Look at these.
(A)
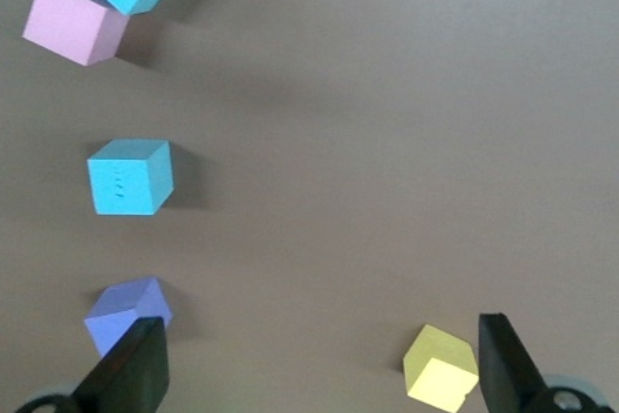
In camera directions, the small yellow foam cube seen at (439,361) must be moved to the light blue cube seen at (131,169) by 31.2 cm left, 21.6 cm up and 6.7 cm back.
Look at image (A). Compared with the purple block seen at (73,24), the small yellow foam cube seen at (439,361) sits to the right in the photo.
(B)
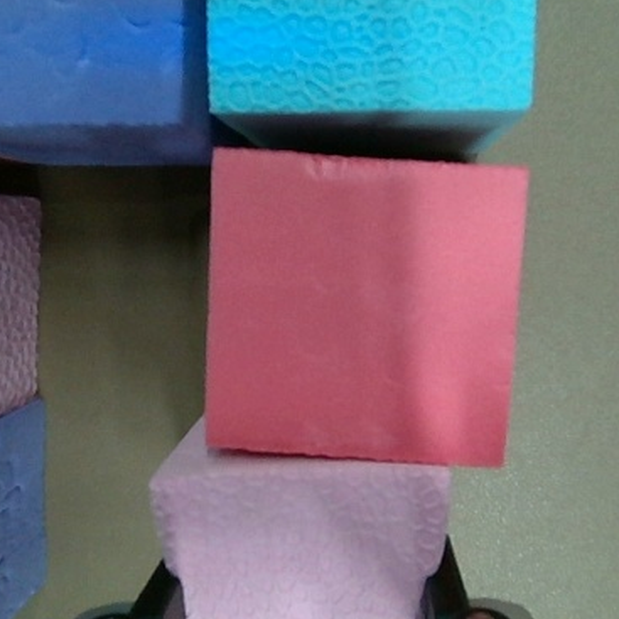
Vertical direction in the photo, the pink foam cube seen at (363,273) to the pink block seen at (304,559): down.
